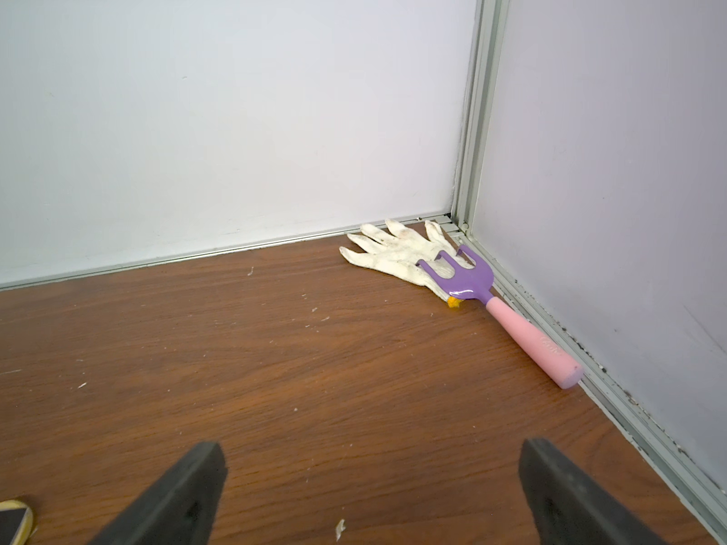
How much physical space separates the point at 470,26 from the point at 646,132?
0.949 feet

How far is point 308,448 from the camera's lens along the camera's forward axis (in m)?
0.244

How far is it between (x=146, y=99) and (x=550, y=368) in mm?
527

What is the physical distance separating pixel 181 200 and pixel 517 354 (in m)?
0.469

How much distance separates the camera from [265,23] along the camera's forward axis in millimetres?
367

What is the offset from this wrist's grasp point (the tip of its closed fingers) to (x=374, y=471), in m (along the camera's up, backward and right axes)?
(-0.089, -0.135, 0.009)

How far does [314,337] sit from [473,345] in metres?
0.170

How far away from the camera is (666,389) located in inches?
11.37

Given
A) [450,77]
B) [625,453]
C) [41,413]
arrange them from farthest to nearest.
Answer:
[450,77]
[41,413]
[625,453]

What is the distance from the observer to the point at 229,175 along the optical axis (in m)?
0.438

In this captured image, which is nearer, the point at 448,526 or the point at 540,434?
the point at 448,526

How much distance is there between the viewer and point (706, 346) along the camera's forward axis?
0.255m

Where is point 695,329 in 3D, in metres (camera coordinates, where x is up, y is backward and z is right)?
(-0.044, -0.260, 0.279)

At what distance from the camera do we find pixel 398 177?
1.703 ft

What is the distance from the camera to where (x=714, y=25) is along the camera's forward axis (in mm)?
221

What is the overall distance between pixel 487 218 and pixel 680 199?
0.267 metres

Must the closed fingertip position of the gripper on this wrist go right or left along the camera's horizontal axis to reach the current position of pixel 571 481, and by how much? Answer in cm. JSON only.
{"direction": "right", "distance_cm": 4.8}

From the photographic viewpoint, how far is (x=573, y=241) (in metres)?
0.366

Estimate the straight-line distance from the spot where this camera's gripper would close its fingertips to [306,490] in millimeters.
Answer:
164

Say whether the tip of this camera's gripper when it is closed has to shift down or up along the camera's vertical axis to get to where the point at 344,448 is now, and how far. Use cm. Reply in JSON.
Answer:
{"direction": "down", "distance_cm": 8.1}

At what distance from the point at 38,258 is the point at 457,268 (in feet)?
1.879

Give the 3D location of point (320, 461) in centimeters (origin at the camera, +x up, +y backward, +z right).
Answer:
(-13.6, -23.6, -3.3)

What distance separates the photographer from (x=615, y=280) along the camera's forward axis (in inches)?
12.68

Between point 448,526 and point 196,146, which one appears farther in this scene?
point 196,146

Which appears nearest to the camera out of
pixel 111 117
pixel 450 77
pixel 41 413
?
pixel 41 413

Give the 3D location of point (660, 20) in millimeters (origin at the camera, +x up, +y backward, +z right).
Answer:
(191, -251, 241)
